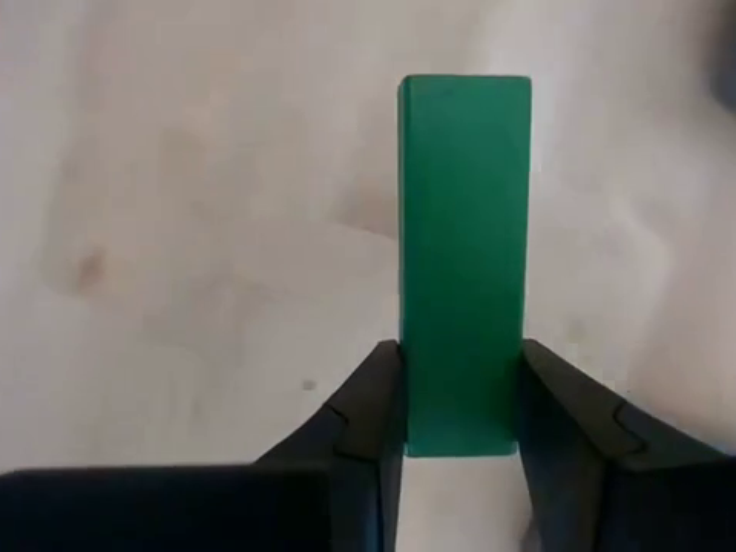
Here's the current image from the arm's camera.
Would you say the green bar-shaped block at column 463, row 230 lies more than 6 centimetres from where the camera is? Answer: yes
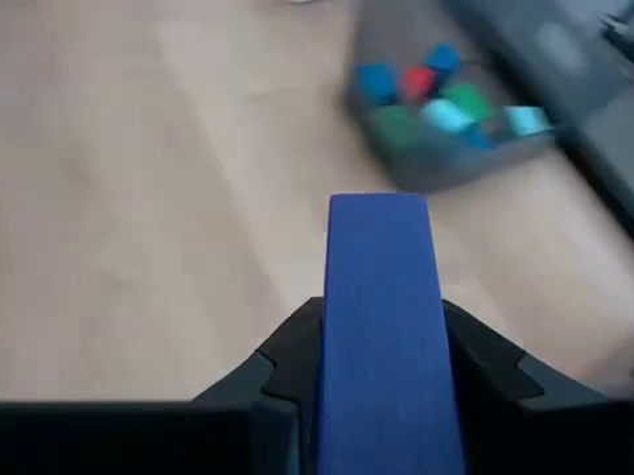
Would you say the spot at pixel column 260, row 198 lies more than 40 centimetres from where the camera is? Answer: no
